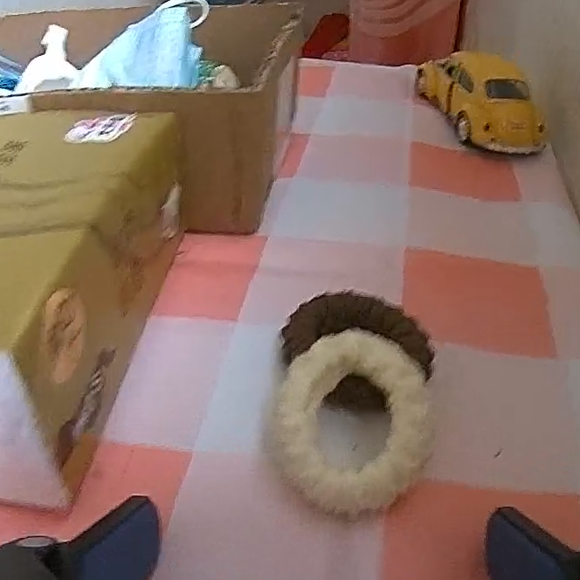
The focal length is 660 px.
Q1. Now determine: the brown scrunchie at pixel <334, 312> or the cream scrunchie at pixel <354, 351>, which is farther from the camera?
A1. In terms of distance to the camera, between the brown scrunchie at pixel <334, 312> and the cream scrunchie at pixel <354, 351> the larger belongs to the brown scrunchie.

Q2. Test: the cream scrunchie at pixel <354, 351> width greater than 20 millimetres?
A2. Yes

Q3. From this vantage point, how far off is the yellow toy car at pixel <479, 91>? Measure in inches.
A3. The estimated depth of the yellow toy car at pixel <479, 91> from the camera is 13.0 inches.

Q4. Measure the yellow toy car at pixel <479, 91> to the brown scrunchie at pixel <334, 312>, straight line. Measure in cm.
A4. The yellow toy car at pixel <479, 91> and the brown scrunchie at pixel <334, 312> are 19.9 centimetres apart.

